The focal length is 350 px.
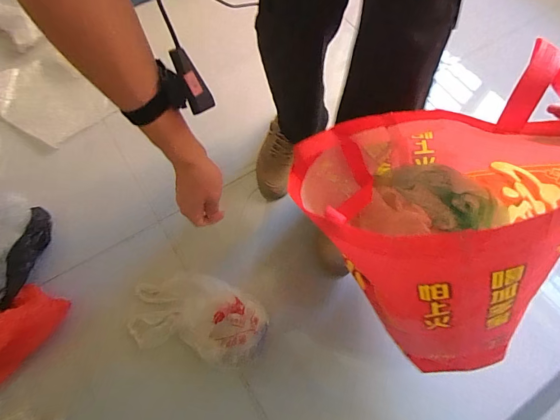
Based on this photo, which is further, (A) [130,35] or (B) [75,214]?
(B) [75,214]

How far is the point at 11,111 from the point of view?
96.4 cm

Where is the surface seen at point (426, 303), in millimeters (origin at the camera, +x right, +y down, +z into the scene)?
(158, 101, 379)

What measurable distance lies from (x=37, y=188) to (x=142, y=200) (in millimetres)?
241

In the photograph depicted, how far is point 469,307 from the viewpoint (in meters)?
0.382

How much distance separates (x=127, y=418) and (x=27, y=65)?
1.005m

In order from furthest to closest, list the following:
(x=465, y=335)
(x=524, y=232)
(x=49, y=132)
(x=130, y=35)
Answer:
(x=49, y=132)
(x=465, y=335)
(x=130, y=35)
(x=524, y=232)

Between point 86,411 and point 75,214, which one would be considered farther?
point 75,214

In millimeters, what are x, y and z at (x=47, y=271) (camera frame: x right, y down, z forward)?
(-511, 135, 771)

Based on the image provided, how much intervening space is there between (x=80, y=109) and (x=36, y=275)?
1.549 feet

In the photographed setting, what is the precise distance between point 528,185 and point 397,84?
21.8cm

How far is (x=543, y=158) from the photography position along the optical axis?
39.4 cm

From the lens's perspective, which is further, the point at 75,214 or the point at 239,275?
the point at 75,214

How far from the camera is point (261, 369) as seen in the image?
2.358ft

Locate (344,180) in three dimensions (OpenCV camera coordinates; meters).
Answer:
(0.093, -0.042, 0.506)

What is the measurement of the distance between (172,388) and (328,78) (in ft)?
2.110

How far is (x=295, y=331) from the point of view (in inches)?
29.77

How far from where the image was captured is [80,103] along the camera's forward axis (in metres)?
0.980

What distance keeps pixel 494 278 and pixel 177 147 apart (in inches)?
14.62

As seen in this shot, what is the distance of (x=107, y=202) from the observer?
866mm

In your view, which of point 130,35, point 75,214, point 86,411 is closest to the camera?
point 130,35

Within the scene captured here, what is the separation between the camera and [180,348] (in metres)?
0.715

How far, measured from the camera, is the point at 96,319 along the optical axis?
749 millimetres
